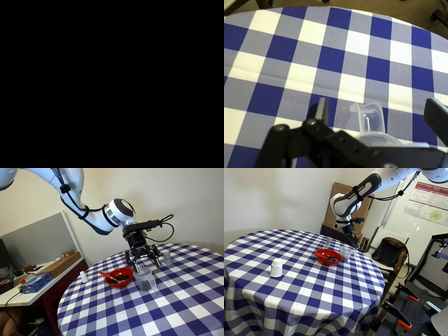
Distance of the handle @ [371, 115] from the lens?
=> about 0.264 m
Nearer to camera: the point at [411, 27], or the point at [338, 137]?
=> the point at [338, 137]
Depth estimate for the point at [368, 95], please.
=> about 0.282 m
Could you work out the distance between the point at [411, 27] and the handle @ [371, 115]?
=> about 0.202 m
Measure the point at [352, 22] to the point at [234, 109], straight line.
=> about 0.242 m
